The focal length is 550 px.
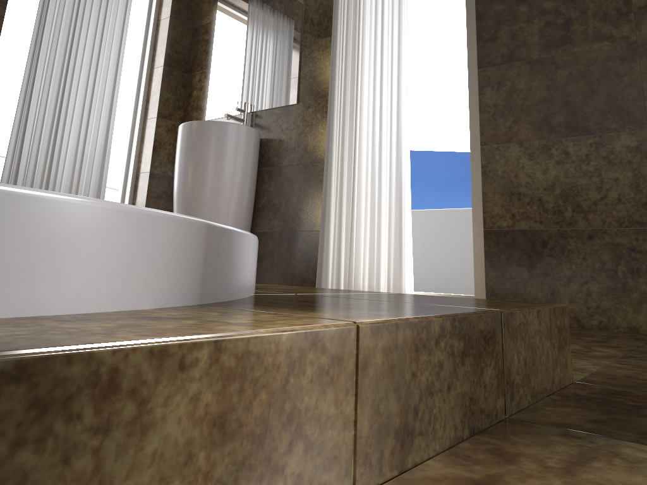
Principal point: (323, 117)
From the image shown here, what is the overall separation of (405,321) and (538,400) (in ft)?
1.32

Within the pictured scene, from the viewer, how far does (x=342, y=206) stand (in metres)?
2.68

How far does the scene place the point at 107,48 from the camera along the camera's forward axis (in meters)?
3.27

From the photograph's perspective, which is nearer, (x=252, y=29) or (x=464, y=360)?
(x=464, y=360)

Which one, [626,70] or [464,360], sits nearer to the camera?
[464,360]

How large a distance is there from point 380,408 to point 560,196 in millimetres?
1905

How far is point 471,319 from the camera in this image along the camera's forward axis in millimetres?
618

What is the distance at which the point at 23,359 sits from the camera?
0.24 metres

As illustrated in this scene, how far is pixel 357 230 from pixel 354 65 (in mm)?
852

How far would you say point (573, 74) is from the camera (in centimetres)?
222

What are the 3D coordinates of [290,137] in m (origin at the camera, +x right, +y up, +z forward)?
(-0.19, -0.12, 3.06)

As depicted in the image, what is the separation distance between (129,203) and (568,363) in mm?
3027

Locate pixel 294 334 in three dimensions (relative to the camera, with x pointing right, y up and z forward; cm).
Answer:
(-2, -15, 38)

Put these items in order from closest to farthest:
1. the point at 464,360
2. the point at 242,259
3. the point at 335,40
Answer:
the point at 464,360, the point at 242,259, the point at 335,40

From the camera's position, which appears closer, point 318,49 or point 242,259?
point 242,259

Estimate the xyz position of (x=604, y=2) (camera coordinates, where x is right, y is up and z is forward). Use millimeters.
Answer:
(1139, 466, 2214)

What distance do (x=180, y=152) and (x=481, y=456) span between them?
8.45ft

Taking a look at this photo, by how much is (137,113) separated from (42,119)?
0.79 metres

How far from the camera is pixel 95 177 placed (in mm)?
3088

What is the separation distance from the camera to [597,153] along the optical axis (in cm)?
209

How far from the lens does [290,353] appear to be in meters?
0.37

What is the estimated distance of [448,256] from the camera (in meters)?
5.02

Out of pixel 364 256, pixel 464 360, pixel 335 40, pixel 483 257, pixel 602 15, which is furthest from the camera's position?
pixel 335 40
